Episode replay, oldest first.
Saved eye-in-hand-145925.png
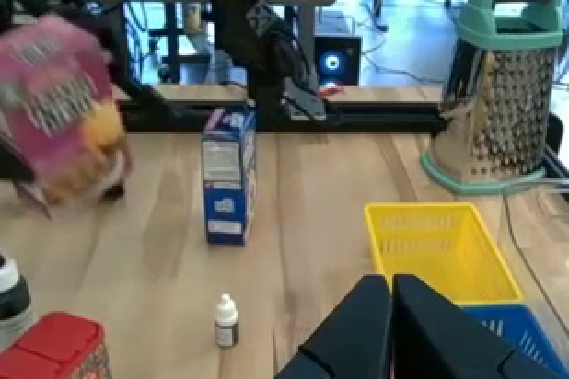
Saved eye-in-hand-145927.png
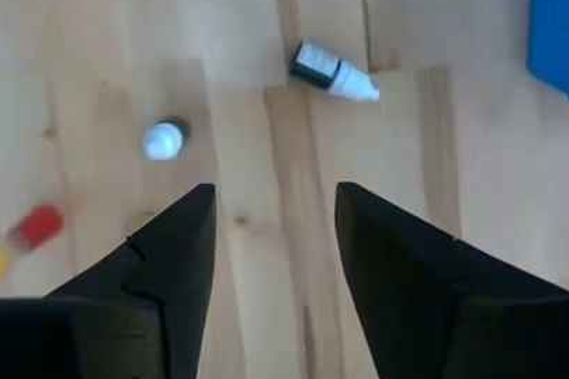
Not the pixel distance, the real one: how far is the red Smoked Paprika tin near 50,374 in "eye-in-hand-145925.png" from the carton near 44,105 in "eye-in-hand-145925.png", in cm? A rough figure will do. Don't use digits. seventeen centimetres
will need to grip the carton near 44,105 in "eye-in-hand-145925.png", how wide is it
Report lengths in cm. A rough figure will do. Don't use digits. eight centimetres
